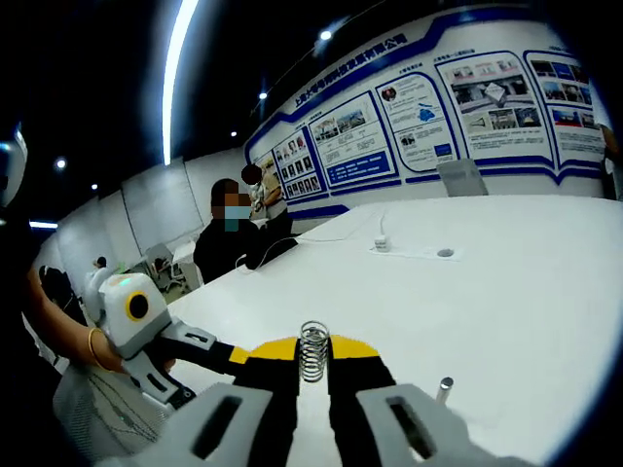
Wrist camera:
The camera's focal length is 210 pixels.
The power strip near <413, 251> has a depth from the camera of 47.0 centimetres.
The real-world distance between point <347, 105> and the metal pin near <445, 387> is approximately 275.5 centimetres.
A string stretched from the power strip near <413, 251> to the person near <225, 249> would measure 78.2 centimetres.
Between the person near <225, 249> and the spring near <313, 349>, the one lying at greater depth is the person.
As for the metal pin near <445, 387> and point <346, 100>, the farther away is point <346, 100>.
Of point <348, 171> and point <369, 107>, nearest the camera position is point <369, 107>.
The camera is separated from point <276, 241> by 79.6 centimetres.
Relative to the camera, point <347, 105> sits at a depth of 215.3 centimetres.
